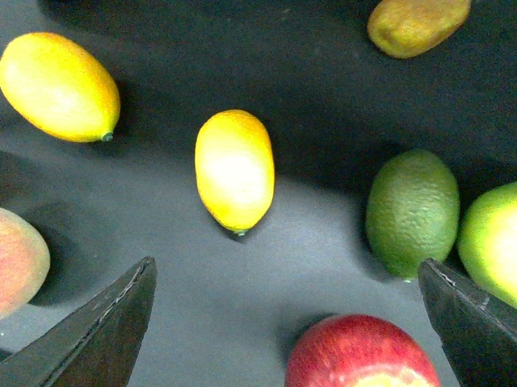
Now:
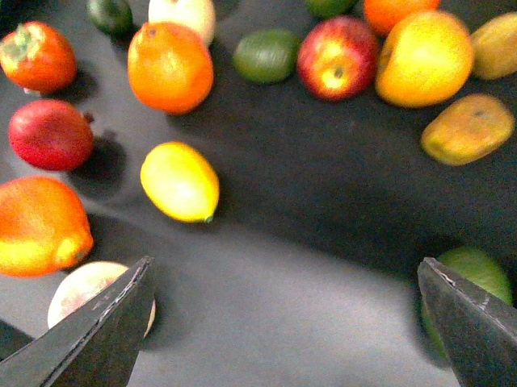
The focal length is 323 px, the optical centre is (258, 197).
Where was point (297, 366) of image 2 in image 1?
[232, 300]
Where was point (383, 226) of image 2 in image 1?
[323, 134]
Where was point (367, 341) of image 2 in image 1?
[307, 264]
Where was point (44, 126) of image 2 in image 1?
out of view
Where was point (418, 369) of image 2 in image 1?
[360, 287]
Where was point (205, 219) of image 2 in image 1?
[102, 137]
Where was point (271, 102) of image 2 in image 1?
out of view
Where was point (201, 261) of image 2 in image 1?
[106, 192]
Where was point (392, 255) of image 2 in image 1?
[334, 167]
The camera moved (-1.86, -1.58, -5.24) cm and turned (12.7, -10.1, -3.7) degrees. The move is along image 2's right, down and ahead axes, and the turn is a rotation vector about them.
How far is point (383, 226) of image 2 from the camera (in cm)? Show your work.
In image 1: (323, 134)
Lens distortion: small
Without the rotation = (323, 134) rotated by (-12.7, 10.1, 3.7) degrees = (385, 211)
Disparity in y = 211 - 226 = -15 px
Pixels from centre = 211 - 197 = 14 px
Depth = (focal length · move down - pixels from centre · move ahead) / disparity = (323 · (-1.58) - 14 · (-5.24)) / (-15) = (-510.34 - (-73.36)) / (-15) = -436.98 / (-15) = 29.1 cm
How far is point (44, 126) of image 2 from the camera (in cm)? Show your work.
In image 1: out of view, so can't triangulate
Depth ≈ 33.0 cm
